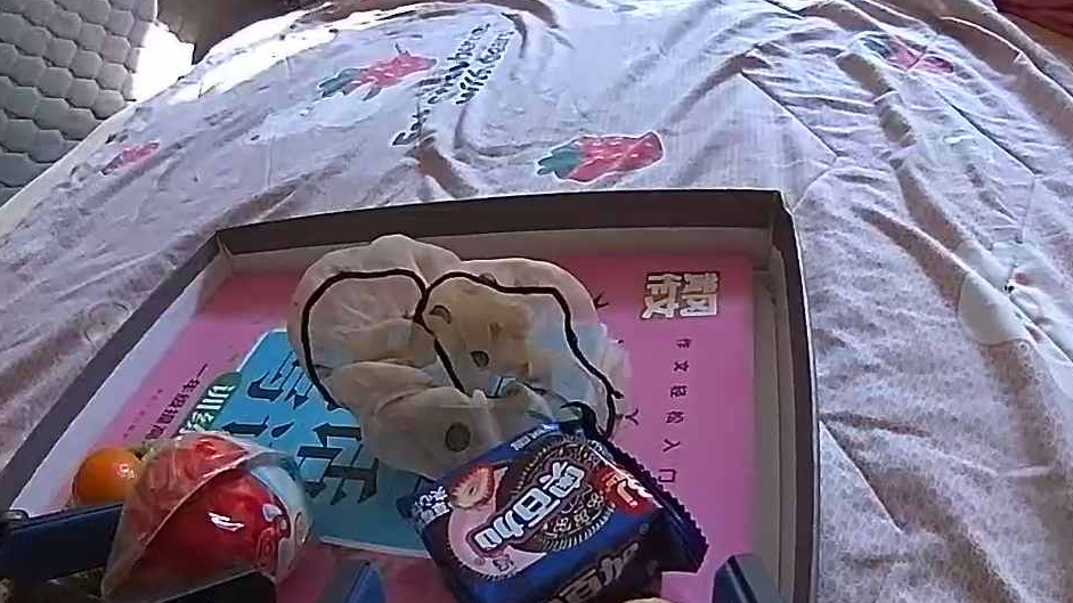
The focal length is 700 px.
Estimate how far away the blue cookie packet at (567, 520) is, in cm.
17.7
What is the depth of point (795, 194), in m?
0.332
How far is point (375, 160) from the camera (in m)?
0.446
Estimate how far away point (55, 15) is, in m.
0.706
